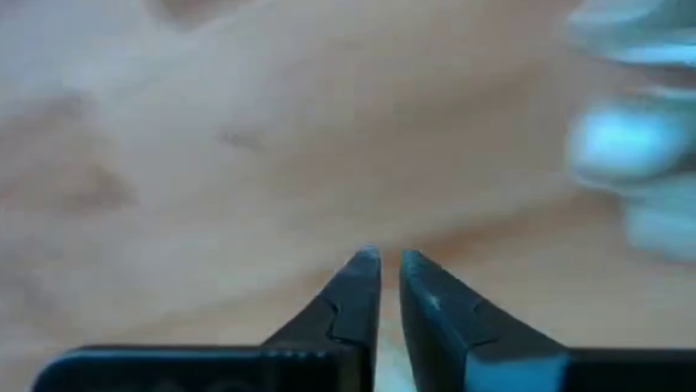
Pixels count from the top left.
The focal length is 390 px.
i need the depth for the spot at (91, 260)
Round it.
15 centimetres
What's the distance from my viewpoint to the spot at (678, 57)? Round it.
9 centimetres
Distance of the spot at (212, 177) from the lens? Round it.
13 centimetres
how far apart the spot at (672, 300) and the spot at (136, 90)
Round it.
17 centimetres
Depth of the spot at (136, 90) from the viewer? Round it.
13 centimetres
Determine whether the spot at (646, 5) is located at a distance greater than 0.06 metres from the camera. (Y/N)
Y
